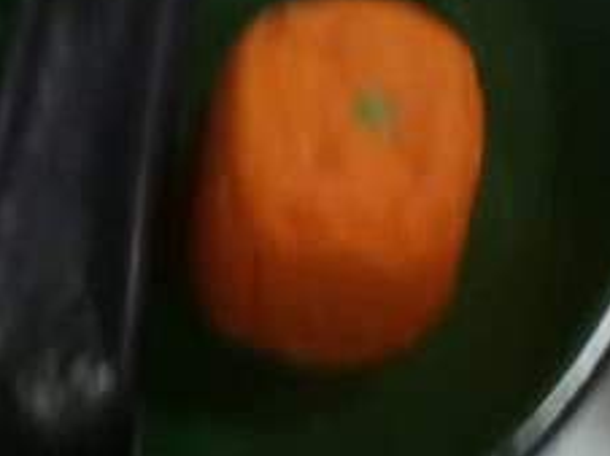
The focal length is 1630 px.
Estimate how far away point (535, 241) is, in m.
0.326
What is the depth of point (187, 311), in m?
0.317
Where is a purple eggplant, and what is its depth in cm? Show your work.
Position in the image: (41, 373)
Edges: (1, 90), (171, 119)
Apparent size = sqrt((171 - 1)^2 + (119 - 90)^2) = 172 px
Real size: about 3.1 cm
Distance = focal length * real size / apparent size = 1630 * 3.1 / 172 = 29.4 cm
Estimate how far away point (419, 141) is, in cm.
28.5
